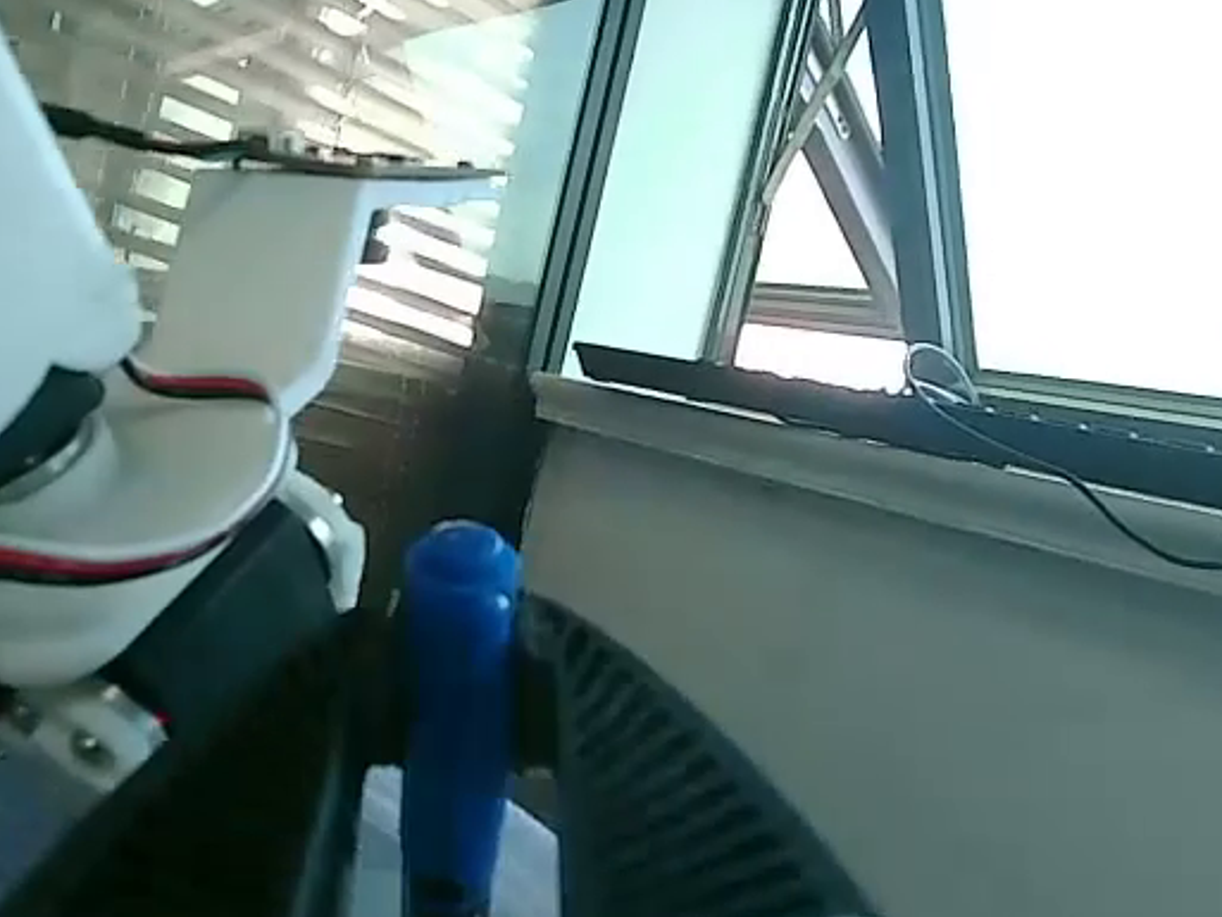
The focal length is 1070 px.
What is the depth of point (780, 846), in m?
0.09
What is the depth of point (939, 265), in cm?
92.4
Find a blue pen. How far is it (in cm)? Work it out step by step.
Position in the image: (456, 668)
Edges: (405, 753), (510, 755)
Apparent size = sqrt((510 - 405)**2 + (755 - 753)**2) = 105 px
Physical size ~ 1.2 cm
Distance = focal length * physical size / apparent size = 1070 * 1.2 / 105 = 12.2 cm
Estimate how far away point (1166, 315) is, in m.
0.79
